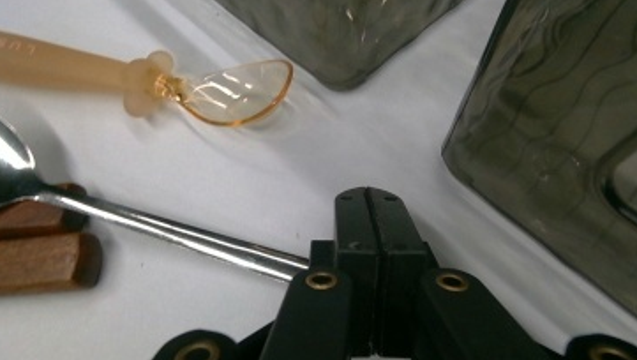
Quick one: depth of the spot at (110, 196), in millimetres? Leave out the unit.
123
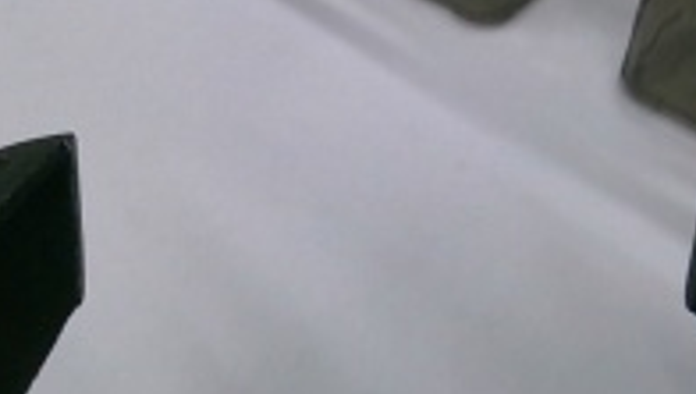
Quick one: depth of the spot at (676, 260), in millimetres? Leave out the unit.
173
